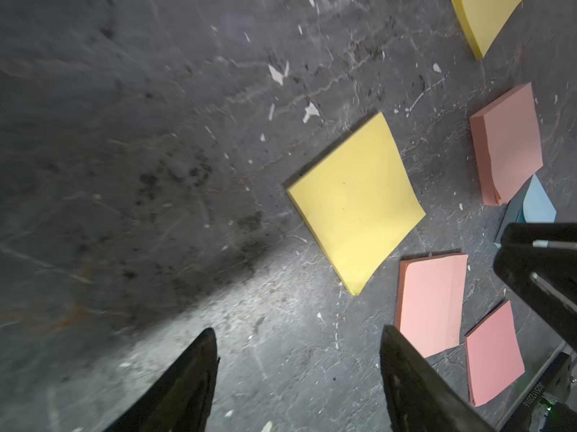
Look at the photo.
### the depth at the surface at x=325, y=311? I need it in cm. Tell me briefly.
14.6 cm from the camera.

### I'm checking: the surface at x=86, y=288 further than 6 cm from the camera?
yep

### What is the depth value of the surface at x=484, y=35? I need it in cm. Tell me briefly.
Estimated at 17.1 cm.

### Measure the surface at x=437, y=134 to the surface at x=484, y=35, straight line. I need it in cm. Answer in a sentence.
It comes to 8.2 cm.

